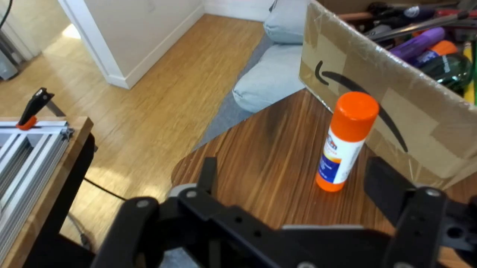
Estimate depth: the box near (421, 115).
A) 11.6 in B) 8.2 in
B
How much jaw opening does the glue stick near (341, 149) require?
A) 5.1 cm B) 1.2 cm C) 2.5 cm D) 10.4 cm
C
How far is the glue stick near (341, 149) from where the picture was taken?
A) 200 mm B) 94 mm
A
